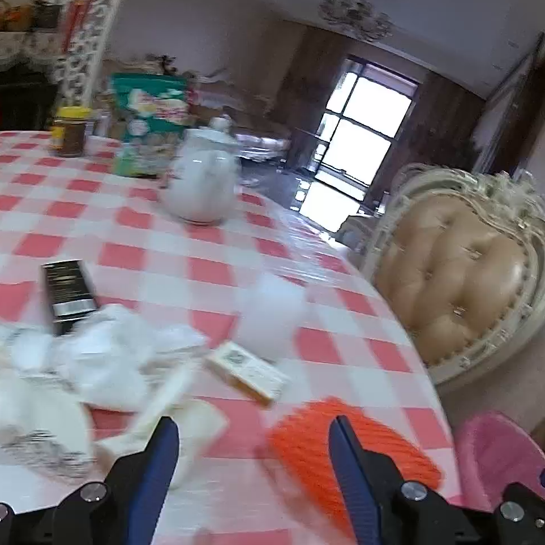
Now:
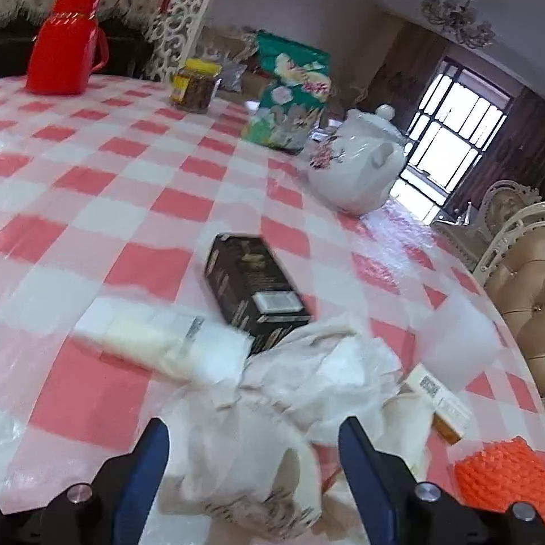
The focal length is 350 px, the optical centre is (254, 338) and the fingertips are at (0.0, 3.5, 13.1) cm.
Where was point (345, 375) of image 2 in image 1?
[88, 347]
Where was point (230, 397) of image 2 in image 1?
[13, 371]
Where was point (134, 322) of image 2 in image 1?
out of view
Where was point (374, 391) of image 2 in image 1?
[119, 357]
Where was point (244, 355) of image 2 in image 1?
[45, 348]
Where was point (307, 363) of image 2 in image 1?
[69, 345]
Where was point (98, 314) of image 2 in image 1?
out of view
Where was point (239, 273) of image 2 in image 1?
[52, 290]
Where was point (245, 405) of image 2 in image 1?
[22, 379]
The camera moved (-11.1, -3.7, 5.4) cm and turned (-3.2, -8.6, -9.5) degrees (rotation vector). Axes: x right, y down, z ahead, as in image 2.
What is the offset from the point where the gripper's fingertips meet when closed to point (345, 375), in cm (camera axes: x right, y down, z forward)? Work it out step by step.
Same point in image 1: (88, 347)
Lens distortion: too large to triangulate
Estimated depth ≈ 15.9 cm
Right of the camera = (x - centre x) × depth / focal length = (345 - 254) × 15.9 / 350 = 4.1 cm
Down from the camera = (y - centre y) × depth / focal length = (375 - 338) × 15.9 / 350 = 1.7 cm
From the fingertips = (right, down, depth) - fingertips = (4.1, 1.7, 15.9) - (0.0, 3.5, 13.1) = (4.1, -1.8, 2.8) cm
Between the fingers? no
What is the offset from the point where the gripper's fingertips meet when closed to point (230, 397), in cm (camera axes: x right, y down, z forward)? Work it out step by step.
Same point in image 1: (13, 371)
Lens distortion: too large to triangulate
Estimated depth ≈ 14.4 cm
Right of the camera = (x - centre x) × depth / focal length = (230 - 254) × 14.4 / 350 = -1.0 cm
Down from the camera = (y - centre y) × depth / focal length = (397 - 338) × 14.4 / 350 = 2.4 cm
From the fingertips = (right, down, depth) - fingertips = (-1.0, 2.4, 14.4) - (0.0, 3.5, 13.1) = (-1.0, -1.1, 1.3) cm
Between the fingers? no
